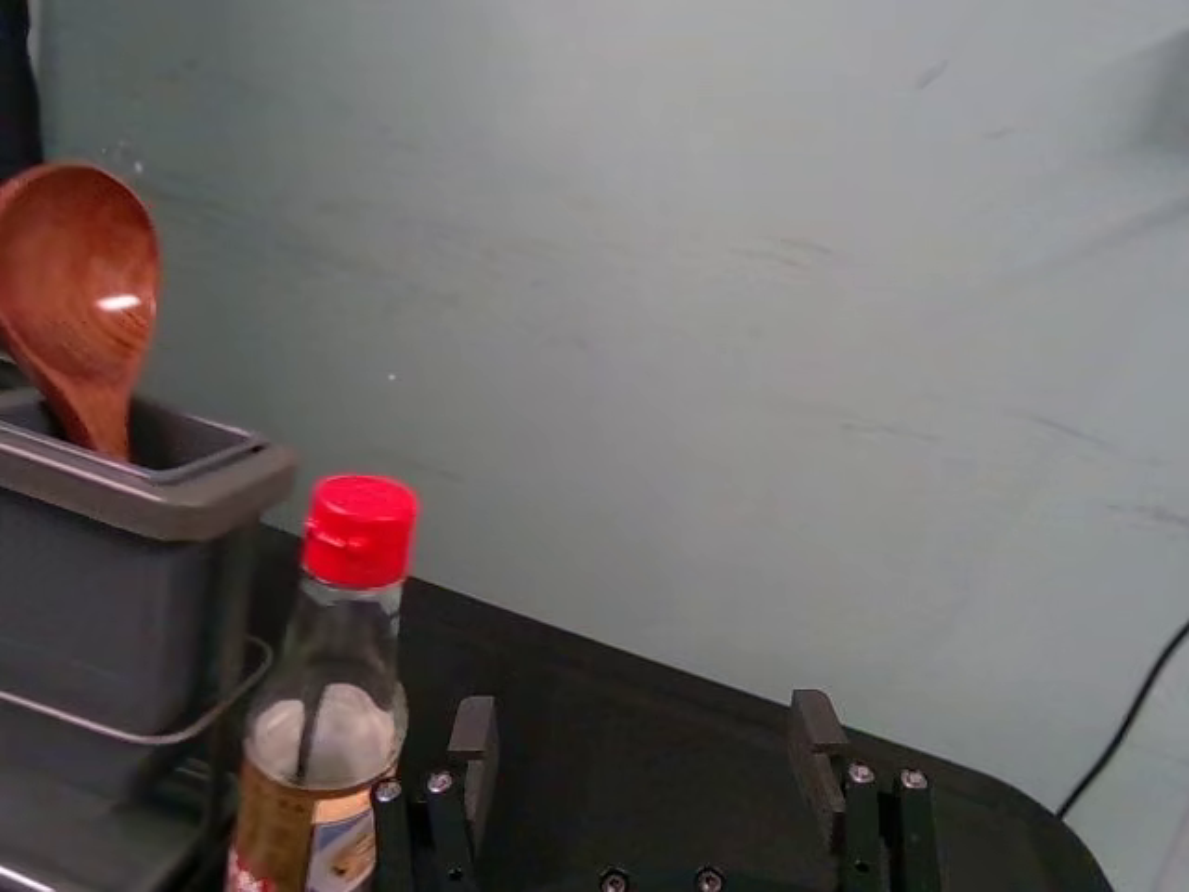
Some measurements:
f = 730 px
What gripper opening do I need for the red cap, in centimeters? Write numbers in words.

three centimetres

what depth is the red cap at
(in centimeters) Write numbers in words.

twenty centimetres

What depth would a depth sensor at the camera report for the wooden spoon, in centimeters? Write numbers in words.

twenty-four centimetres

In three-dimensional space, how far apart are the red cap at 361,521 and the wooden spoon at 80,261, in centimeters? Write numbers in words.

fourteen centimetres

